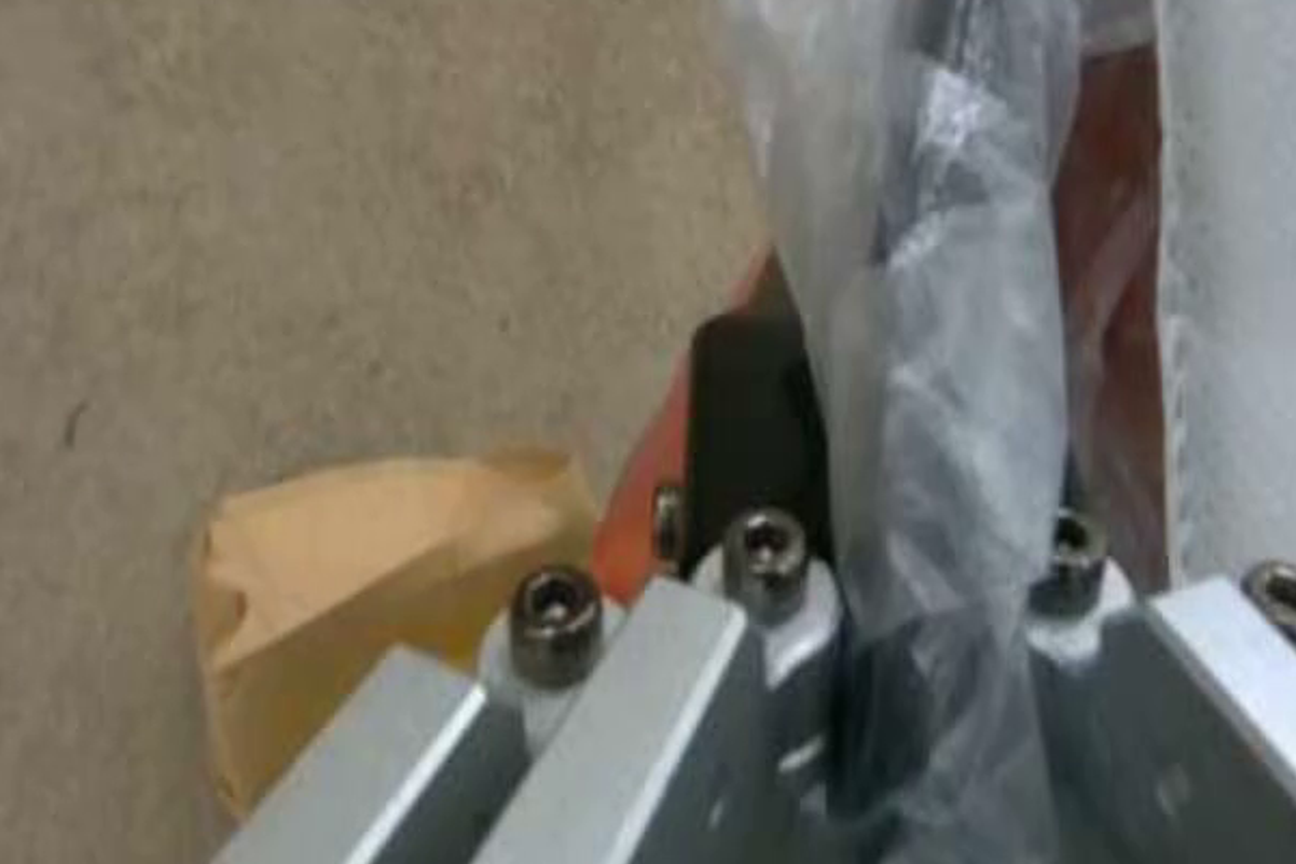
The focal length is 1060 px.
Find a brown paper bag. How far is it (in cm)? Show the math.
Pixel: (328, 569)
Opposite edges: (204, 678), (551, 452)
Span in pixels = √((551 - 204)² + (678 - 452)²) = 414 px
Physical span ≈ 14.6 cm
Distance = focal length · physical span / span in pixels = 1060 · 14.6 / 414 = 37.4 cm
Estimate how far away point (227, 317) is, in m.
0.454
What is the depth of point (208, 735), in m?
0.402
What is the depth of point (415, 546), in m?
0.374
